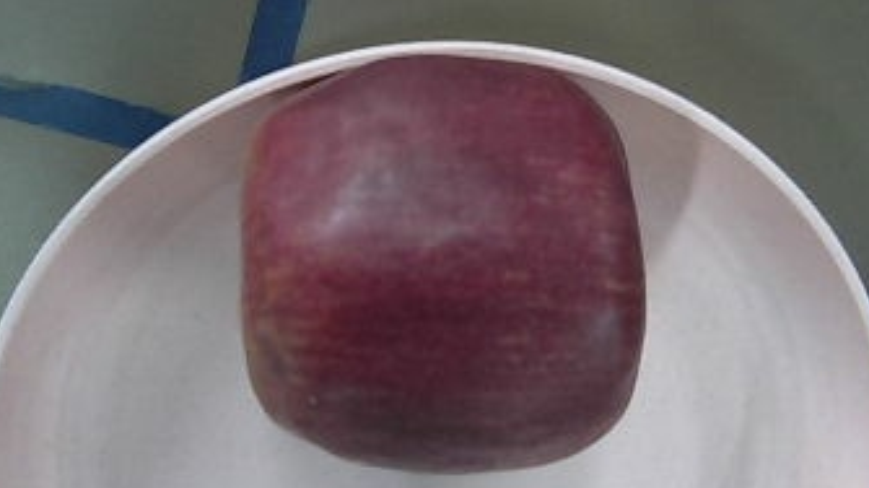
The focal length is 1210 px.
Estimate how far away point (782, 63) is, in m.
0.265
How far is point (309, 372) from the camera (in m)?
0.196
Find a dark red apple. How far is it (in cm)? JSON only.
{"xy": [439, 227], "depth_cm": 18.7}
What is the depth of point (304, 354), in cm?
19.4
